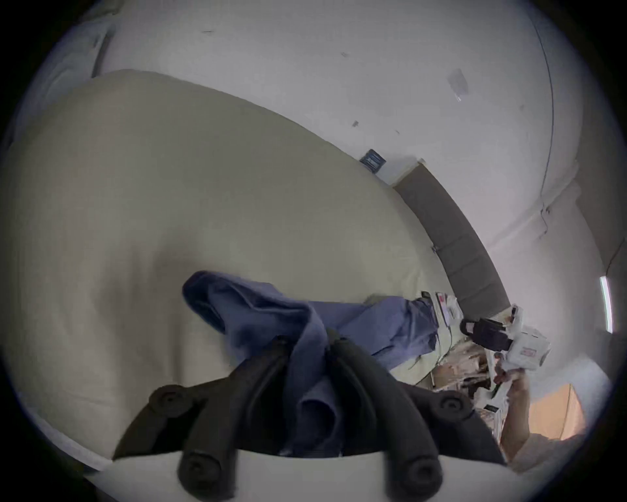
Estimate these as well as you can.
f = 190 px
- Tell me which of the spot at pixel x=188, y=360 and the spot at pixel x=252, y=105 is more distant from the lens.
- The spot at pixel x=252, y=105.
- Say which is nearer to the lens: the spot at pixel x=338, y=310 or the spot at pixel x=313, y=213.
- The spot at pixel x=338, y=310.
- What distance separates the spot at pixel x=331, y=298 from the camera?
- Approximately 0.310 m.
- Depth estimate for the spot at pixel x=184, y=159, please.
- Approximately 0.261 m.
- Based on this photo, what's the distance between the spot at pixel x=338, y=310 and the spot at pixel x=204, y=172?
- Approximately 0.334 m.
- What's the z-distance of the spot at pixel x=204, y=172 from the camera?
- Approximately 0.279 m.
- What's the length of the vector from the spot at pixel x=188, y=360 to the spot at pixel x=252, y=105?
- Approximately 0.966 m.
